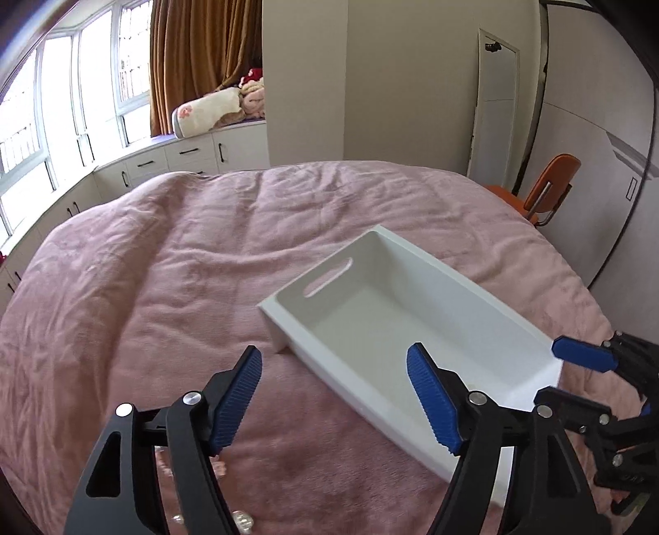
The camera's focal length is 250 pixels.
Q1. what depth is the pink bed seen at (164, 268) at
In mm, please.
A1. 367 millimeters.

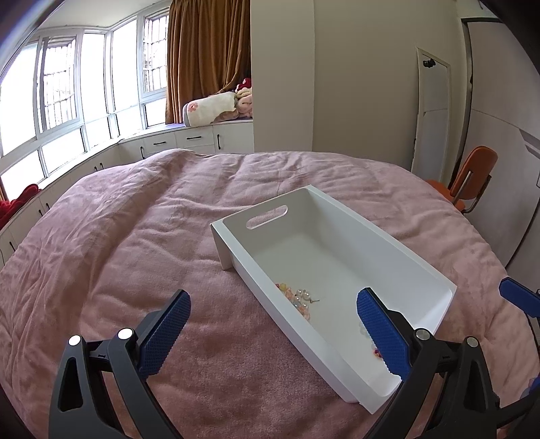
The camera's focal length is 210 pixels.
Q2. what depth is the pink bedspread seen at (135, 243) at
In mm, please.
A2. 348 millimeters.

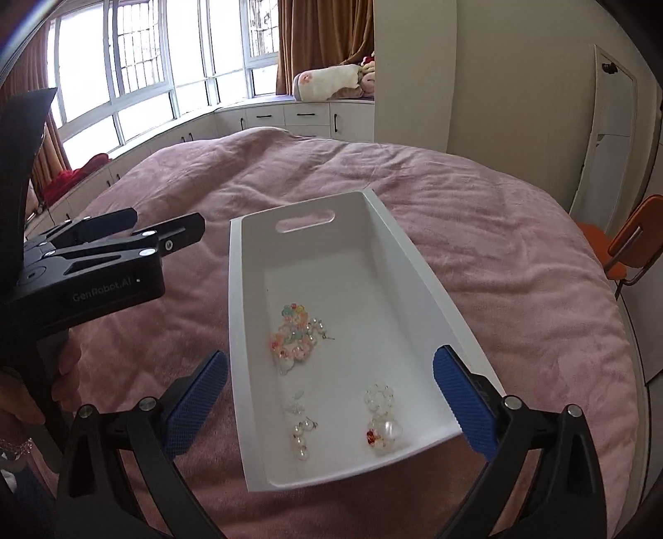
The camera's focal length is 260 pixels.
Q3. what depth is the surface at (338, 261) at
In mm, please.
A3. 368 millimeters.

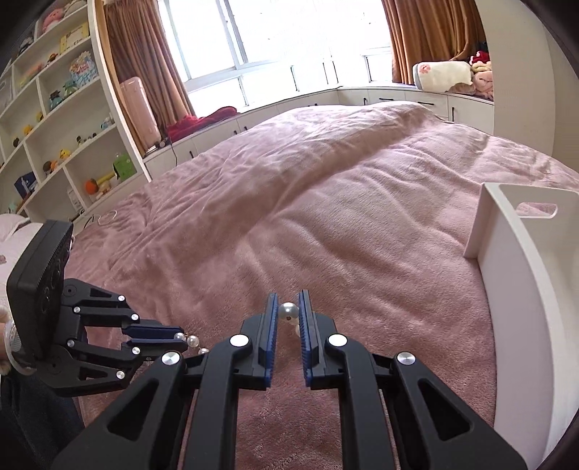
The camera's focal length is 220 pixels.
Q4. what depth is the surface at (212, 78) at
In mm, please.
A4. 1591 millimeters.

